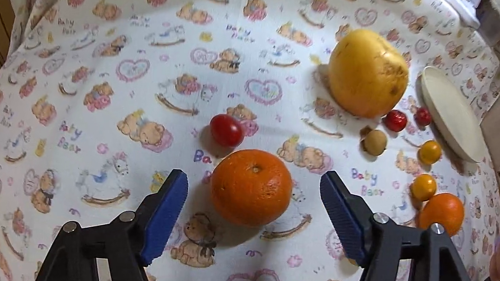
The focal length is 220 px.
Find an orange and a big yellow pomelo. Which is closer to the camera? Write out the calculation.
Orange: pixel (252, 181), depth ≈ 11.2 cm
Big yellow pomelo: pixel (368, 73), depth ≈ 16.5 cm
Depths: 11.2 < 16.5
Answer: orange
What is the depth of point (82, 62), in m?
0.192
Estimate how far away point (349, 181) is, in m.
0.166
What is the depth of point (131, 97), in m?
0.170
